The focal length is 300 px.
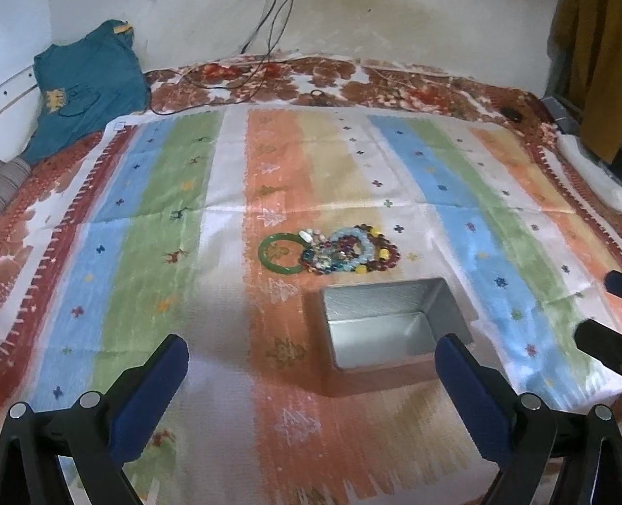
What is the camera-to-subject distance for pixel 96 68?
669 mm

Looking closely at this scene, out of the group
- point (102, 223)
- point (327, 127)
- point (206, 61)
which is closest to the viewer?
point (102, 223)

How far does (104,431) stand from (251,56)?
1122 mm

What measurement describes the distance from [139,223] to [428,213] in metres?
0.47

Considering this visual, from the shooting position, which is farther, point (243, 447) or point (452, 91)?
point (452, 91)

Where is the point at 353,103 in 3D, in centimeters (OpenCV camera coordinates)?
(12.3, -43.4, 80.3)

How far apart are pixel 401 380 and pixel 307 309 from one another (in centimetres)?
13.6

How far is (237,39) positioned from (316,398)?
1.08 meters

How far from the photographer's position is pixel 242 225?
434 mm

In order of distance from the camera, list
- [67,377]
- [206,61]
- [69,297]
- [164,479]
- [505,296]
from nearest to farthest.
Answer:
1. [164,479]
2. [67,377]
3. [69,297]
4. [505,296]
5. [206,61]

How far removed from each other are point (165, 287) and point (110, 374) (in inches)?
5.16

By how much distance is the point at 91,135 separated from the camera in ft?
2.05

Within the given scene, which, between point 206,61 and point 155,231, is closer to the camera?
point 155,231

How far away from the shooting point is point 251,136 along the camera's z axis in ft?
2.01

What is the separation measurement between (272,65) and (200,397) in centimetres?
100.2

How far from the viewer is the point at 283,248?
16.23 inches

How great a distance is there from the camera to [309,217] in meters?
0.46

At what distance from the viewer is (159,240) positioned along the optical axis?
1.311 feet

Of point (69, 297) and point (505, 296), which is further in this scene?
point (505, 296)

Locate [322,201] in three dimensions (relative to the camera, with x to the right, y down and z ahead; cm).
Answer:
(1.9, -8.3, 48.6)

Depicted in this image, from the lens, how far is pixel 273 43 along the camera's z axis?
87.3 centimetres

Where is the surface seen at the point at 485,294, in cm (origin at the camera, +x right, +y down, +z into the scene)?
(24.9, 6.0, 37.8)

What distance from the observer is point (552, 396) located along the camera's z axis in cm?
26.7
